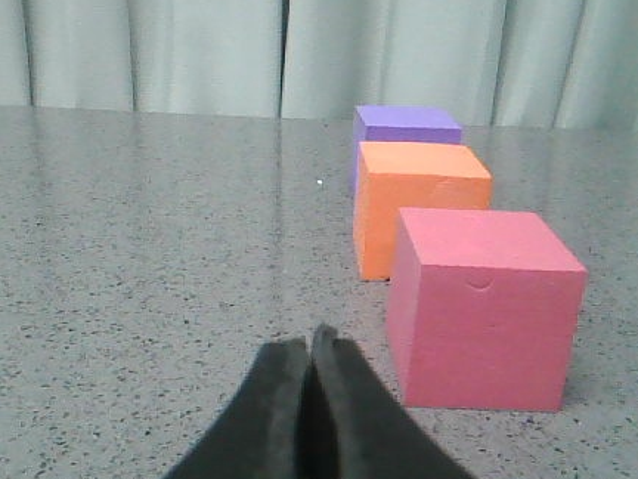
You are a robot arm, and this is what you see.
please estimate depth for the pink-red block at (483, 308)
(Unit: centimetres) Return JSON.
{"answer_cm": 26.4}
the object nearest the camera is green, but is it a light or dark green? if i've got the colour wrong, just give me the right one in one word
pink
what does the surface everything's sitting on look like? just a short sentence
it's a flat grey surface with a speckled pattern.
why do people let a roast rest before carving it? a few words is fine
so it keeps its juices
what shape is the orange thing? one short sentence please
it's a rectangular block with flat sides.
